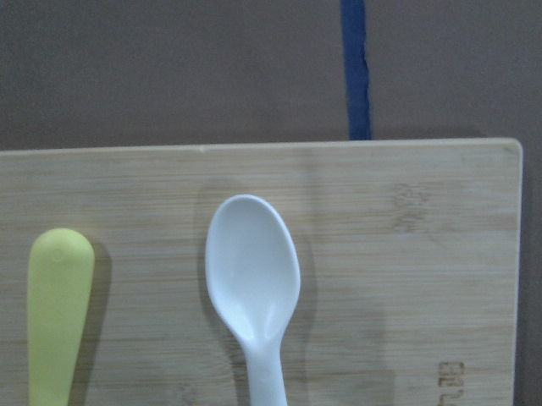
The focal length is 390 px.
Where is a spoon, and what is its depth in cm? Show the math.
Pixel: (252, 277)
Edge pixels: (211, 300), (296, 300)
Size in the image = 296 - 211 = 85 px
Actual size ≈ 3.0 cm
Distance from the camera = focal length × actual size / size in the image = 390 × 3.0 / 85 = 13.8 cm
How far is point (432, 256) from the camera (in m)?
0.150
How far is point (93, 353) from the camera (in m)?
0.151
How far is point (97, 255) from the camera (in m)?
0.147
